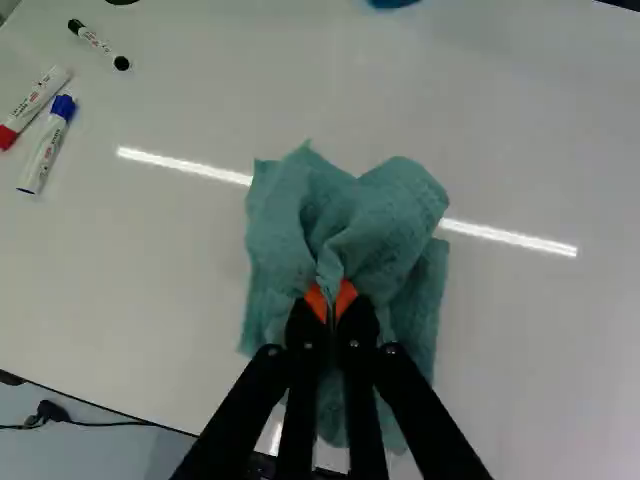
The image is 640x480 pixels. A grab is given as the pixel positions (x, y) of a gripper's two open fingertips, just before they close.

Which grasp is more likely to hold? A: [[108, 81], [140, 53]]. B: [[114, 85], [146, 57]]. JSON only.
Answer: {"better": "A", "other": "misses"}

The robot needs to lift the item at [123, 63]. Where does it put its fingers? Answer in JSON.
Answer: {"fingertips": [[109, 82], [139, 52]]}

